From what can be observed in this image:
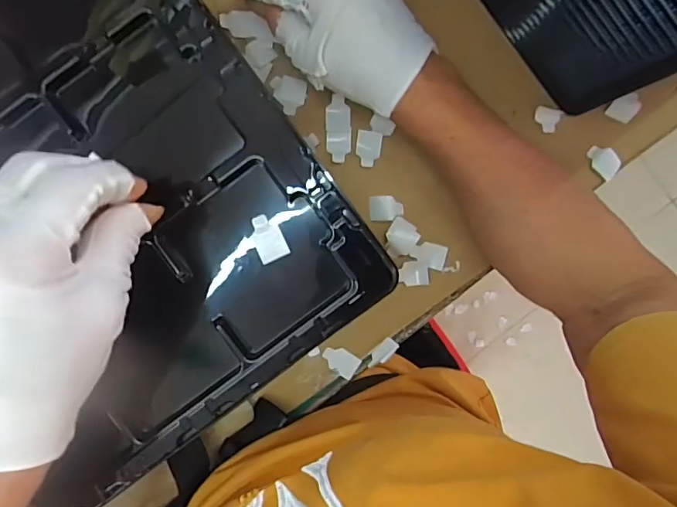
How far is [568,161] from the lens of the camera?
0.346 metres

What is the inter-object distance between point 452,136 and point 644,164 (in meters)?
0.722

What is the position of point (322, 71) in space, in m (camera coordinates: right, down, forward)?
(-0.009, -0.109, 0.298)

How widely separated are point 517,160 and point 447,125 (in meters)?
0.048

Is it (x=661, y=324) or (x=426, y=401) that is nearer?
(x=661, y=324)

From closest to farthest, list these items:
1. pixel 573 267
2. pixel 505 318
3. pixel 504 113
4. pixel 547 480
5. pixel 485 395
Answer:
pixel 547 480 < pixel 573 267 < pixel 504 113 < pixel 485 395 < pixel 505 318

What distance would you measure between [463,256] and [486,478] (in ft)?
0.589

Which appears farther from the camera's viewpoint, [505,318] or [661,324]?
[505,318]

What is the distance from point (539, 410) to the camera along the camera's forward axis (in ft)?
3.362

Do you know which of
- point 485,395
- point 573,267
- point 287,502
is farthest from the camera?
point 485,395

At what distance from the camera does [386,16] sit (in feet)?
0.925

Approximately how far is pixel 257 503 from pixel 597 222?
25.5cm

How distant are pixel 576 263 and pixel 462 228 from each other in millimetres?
79

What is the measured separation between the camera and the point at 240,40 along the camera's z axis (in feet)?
1.137

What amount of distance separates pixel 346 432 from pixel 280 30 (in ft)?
0.824

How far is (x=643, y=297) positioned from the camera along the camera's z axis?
296mm

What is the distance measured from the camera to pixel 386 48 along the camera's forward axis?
28.2cm

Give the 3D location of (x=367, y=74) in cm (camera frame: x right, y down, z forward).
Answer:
(1.7, -10.6, 29.4)

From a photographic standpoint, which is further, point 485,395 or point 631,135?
point 485,395

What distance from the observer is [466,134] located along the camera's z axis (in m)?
0.304

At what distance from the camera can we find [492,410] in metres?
0.429

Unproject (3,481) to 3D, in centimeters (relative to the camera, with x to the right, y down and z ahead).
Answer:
(-13.1, 9.0, 19.5)

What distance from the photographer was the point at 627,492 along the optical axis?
0.637ft
